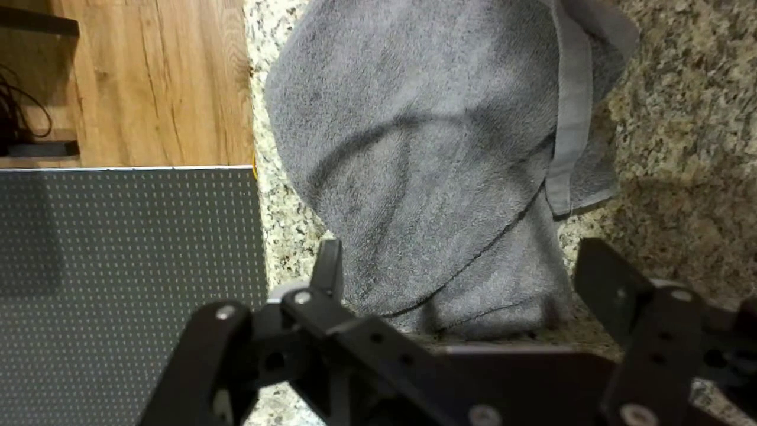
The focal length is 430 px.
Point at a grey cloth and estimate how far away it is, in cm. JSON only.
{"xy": [424, 95], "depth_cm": 37.9}
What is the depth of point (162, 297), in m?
1.402
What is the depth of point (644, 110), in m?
0.395
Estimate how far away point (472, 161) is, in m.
0.329
